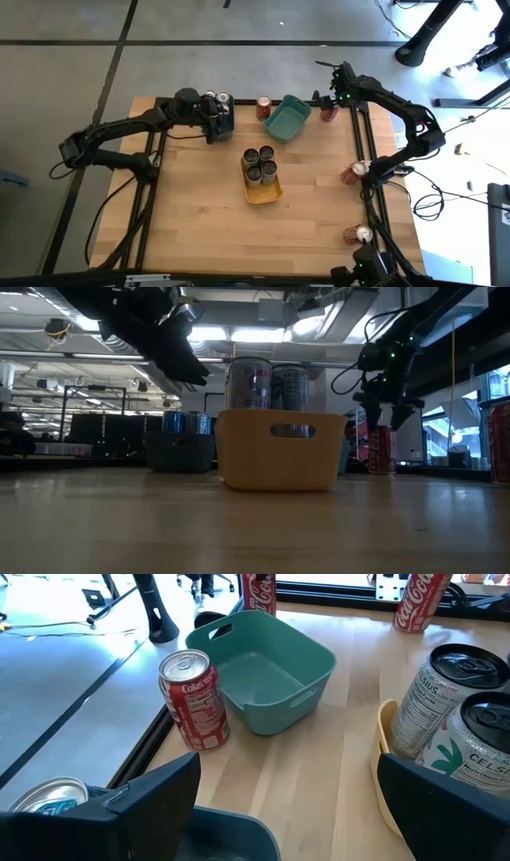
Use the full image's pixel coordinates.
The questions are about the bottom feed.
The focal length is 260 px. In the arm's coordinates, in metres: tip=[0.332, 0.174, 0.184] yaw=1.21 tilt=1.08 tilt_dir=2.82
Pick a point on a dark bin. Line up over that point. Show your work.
Dark bin: pixel (231, 829)
Where the gripper would land: (282, 846)
Error right in the image ~ -0.043 m
Error up in the image ~ 0.021 m
Image right, in the arm's axes = (cos(yaw), sin(yaw)) = (cos(1.21), sin(1.21)) = (0.353, 0.936)
Image up, in the arm's axes = (-sin(yaw), cos(yaw)) = (-0.936, 0.353)
Move = error right * image right + error up * image up = -0.043 * (0.353, 0.936) + 0.021 * (-0.936, 0.353) = (-0.035, -0.033) m
New position = tip + move = (0.332, 0.174) + (-0.035, -0.033) = (0.297, 0.141) m
Distance to move = sqrt((-0.035)**2 + (-0.033)**2) = 0.048 m
Lined up already (within 0.02 m)? 0.048 >= 0.02, so no
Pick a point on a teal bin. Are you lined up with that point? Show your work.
Teal bin: pixel (271, 669)
Where the gripper would land: (282, 846)
Error right in the image ~ 0.000 m
Error up in the image ~ 0.308 m
Image right, in the arm's axes = (cos(yaw), sin(yaw)) = (cos(1.21), sin(1.21)) = (0.353, 0.936)
Image up, in the arm's axes = (-sin(yaw), cos(yaw)) = (-0.936, 0.353)
Move = error right * image right + error up * image up = 0.000 * (0.353, 0.936) + 0.308 * (-0.936, 0.353) = (-0.288, 0.109) m
New position = tip + move = (0.332, 0.174) + (-0.288, 0.109) = (0.044, 0.283) m
Distance to move = sqrt((-0.288)**2 + 0.109**2) = 0.308 m
Lined up (within 0.02 m)? 0.308 >= 0.02, so no
